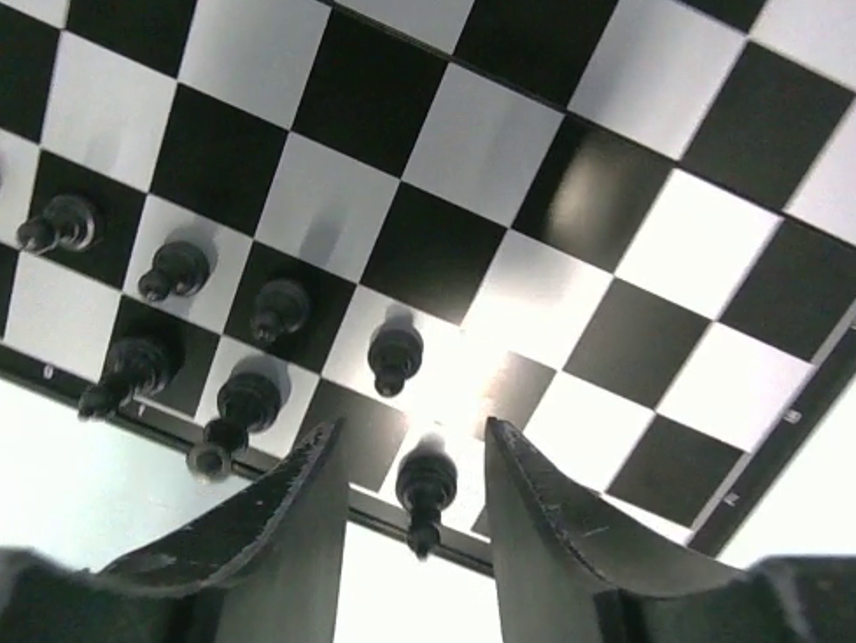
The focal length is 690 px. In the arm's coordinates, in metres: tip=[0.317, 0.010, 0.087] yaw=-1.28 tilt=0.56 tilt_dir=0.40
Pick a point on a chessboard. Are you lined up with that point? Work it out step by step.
Chessboard: at (645, 174)
Spot straight below the gripper: (430, 352)
Offset right in the image ≈ 0.056 m
Offset up in the image ≈ 0.051 m
Image right, in the arm's axes = (cos(yaw), sin(yaw)) = (cos(-1.28), sin(-1.28)) = (0.287, -0.958)
Image up, in the arm's axes = (-sin(yaw), cos(yaw)) = (0.958, 0.287)
Move = offset right × image right + offset up × image up = 0.056 × (0.287, -0.958) + 0.051 × (0.958, 0.287) = (0.065, -0.039) m
New position = tip + move = (0.317, 0.010) + (0.065, -0.039) = (0.382, -0.029) m
Length of the move = √(0.065² + (-0.039)²) = 0.076 m
Lined up (within 0.02 m)? 0.076 ≥ 0.02, so no
